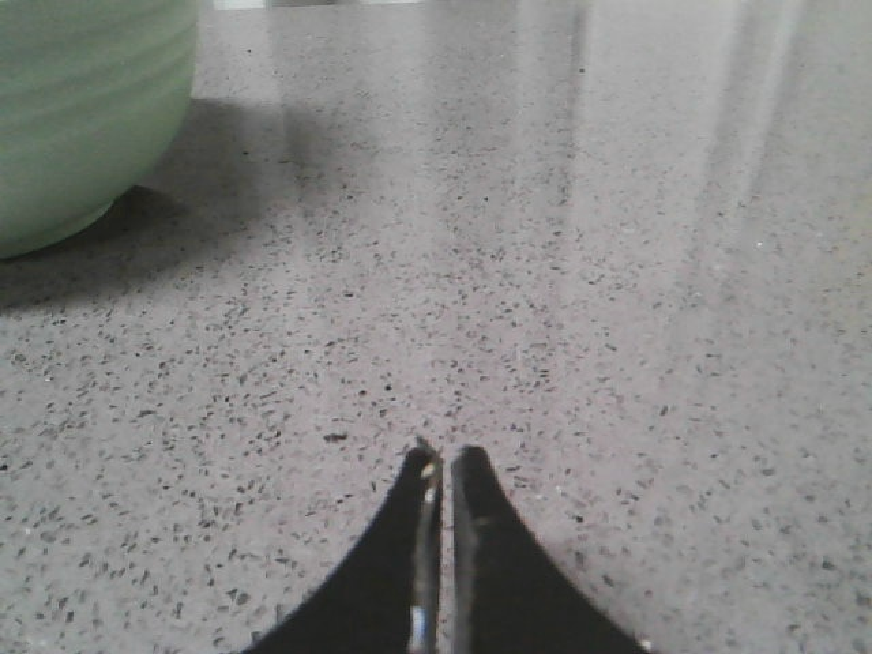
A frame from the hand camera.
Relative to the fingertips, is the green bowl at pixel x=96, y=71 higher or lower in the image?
higher
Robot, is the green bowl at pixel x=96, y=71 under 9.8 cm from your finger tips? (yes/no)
no
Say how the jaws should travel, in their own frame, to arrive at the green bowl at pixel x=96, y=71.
10.3 cm left; 6.8 cm up; 11.8 cm forward
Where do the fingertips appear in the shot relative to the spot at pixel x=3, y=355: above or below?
below
